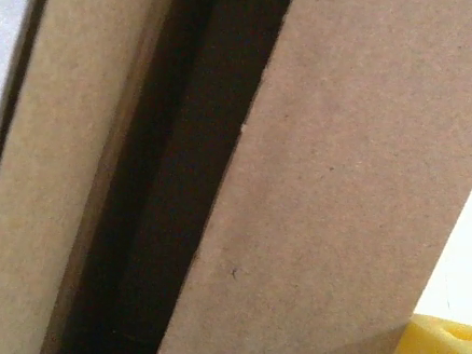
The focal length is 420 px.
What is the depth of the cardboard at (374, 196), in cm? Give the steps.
Actual span ≈ 4.4 cm
Endpoints: (238, 144), (451, 226)
Span in the image = √((451 − 238)² + (226 − 144)²) = 228 px
Distance = focal length × actual span ÷ span in the image = 420 × 4.4 ÷ 228 = 8.1 cm
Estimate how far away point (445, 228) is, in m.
0.080
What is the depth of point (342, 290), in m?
0.085
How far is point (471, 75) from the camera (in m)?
0.077
